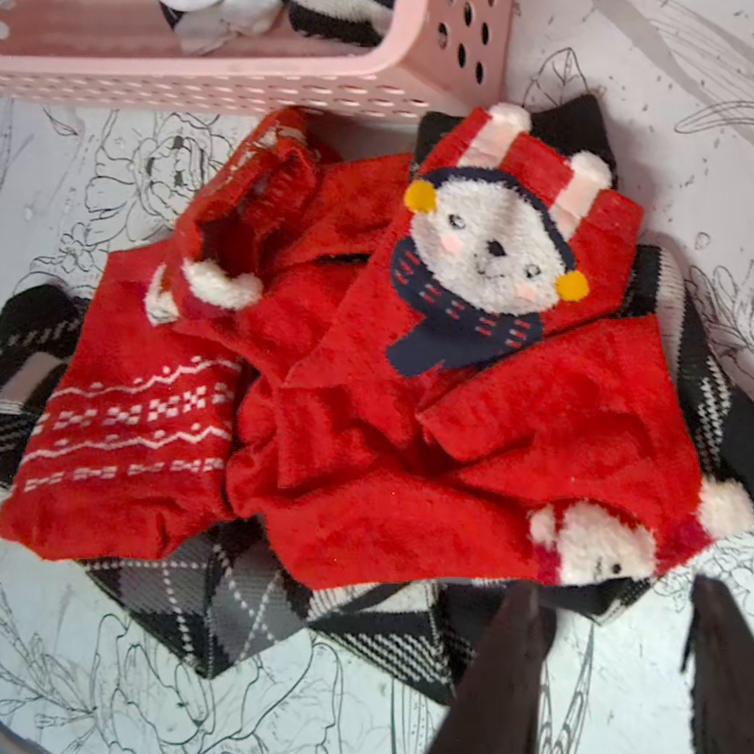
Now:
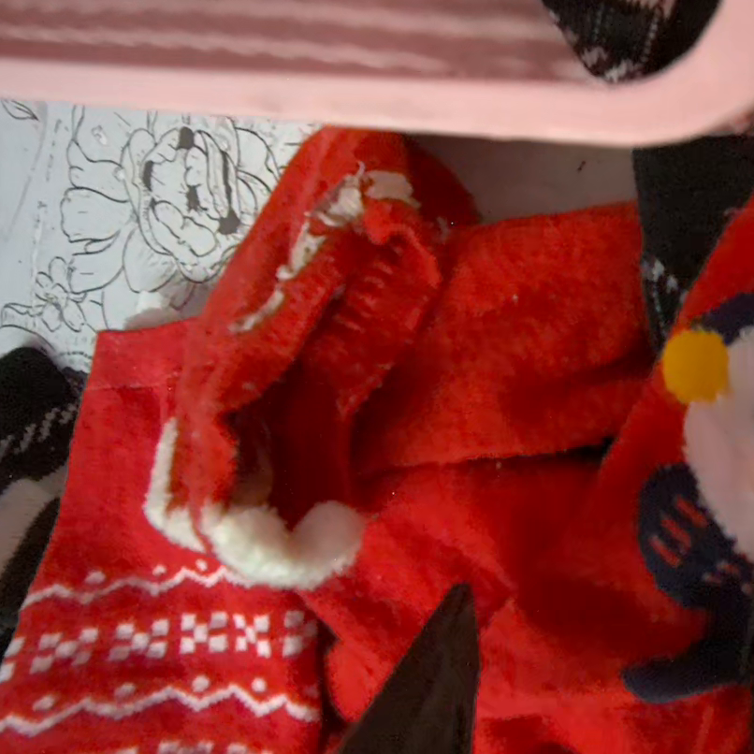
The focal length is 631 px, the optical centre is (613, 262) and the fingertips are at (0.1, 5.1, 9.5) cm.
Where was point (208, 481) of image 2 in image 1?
[187, 254]
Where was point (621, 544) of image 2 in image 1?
[383, 280]
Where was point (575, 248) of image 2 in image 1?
[385, 167]
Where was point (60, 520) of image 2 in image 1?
[73, 360]
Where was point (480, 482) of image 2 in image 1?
[325, 271]
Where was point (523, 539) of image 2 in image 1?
[341, 293]
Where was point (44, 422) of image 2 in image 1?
[57, 328]
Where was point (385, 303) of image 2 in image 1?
[286, 193]
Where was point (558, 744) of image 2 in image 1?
[358, 413]
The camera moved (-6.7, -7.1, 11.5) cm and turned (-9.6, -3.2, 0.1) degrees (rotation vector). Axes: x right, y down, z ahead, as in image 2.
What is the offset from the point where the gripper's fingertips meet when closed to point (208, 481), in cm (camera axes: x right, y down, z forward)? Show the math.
Same point in image 1: (187, 254)
Lens distortion: small
With the camera's turn undone = (187, 254) rotated by (9.6, 3.2, -0.1) degrees = (230, 150)
Disparity in y = 150 - 481 = -331 px
Pixels from centre = 150 - 262 = -112 px
Depth = (focal length × move down - pixels from centre × move ahead) / disparity = (631 × (-7.1) - (-112) × 11.5) / (-331) = (-4480.1 - (-1288)) / (-331) = -3192.1 / (-331) = 9.6 cm
Right of the camera ≈ -6.2 cm
Down from the camera ≈ 3.1 cm
Offset = (right, down, depth) - fingertips = (-6.2, 3.1, 9.6) - (0.1, 5.1, 9.5) = (-6.3, -2.0, 0.1) cm
Between the fingers? no
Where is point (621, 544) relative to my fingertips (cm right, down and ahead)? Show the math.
Same point in image 1: (383, 280)
Lens distortion: small
With the camera's turn undone = (383, 280) rotated by (9.6, 3.2, -0.1) degrees = (420, 175)
Disparity in y = 175 - 544 = -369 px
Pixels from centre = 175 - 262 = -87 px
Depth = (focal length × move down - pixels from centre × move ahead) / disparity = (631 × (-7.1) - (-87) × 11.5) / (-369) = (-4480.1 - (-1000.5)) / (-369) = -3479.6 / (-369) = 9.4 cm
Right of the camera ≈ 0.1 cm
Down from the camera ≈ 3.9 cm
Offset = (right, down, depth) - fingertips = (0.1, 3.9, 9.4) - (0.1, 5.1, 9.5) = (0.0, -1.2, -0.1) cm
Between the fingers? maybe
